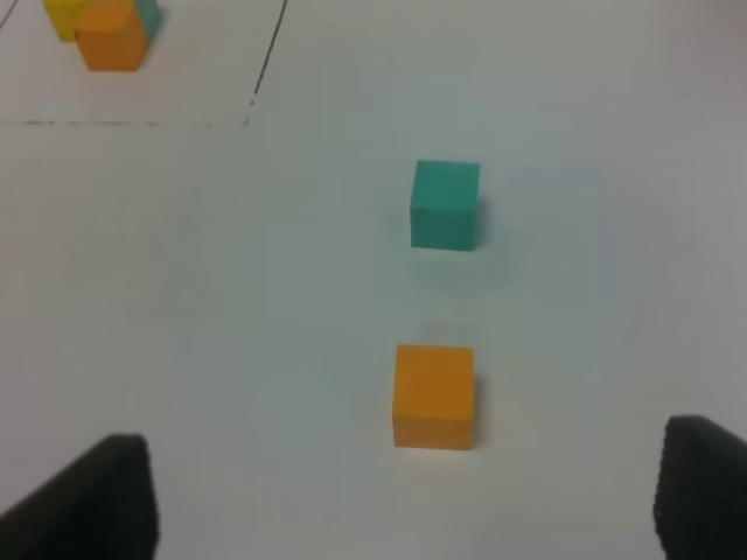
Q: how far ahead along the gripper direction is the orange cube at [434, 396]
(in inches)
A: That'd be 8.0 inches.
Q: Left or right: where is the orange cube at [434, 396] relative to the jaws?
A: Easy: right.
